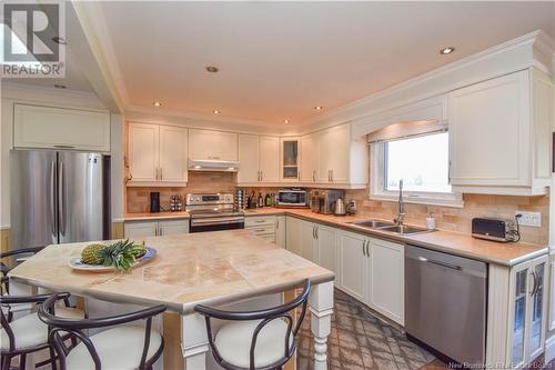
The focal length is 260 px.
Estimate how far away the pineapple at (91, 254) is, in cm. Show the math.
Edges: (80, 258), (103, 258)
Actual size ≈ 12.8 cm
Apparent size = 103 − 80 = 23 px
Distance from the camera = focal length × actual size ÷ apparent size = 260 × 12.8 ÷ 23 = 144.7 cm
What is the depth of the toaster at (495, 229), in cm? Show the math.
Edges: (471, 227), (519, 234)
Actual size ≈ 37.6 cm
Apparent size = √((519 − 471)² + (234 − 227)²) = 49 px
Distance from the camera = focal length × actual size ÷ apparent size = 260 × 37.6 ÷ 49 = 199.5 cm
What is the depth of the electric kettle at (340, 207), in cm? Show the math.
Edges: (340, 197), (339, 215)
Actual size ≈ 25.5 cm
Apparent size = √((340 − 339)² + (215 − 197)²) = 18 px
Distance from the camera = focal length × actual size ÷ apparent size = 260 × 25.5 ÷ 18 = 368.3 cm
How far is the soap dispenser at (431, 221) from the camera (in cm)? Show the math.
Edges: (430, 212), (430, 230)
Actual size ≈ 17.7 cm
Apparent size = 230 − 212 = 18 px
Distance from the camera = focal length × actual size ÷ apparent size = 260 × 17.7 ÷ 18 = 255.7 cm
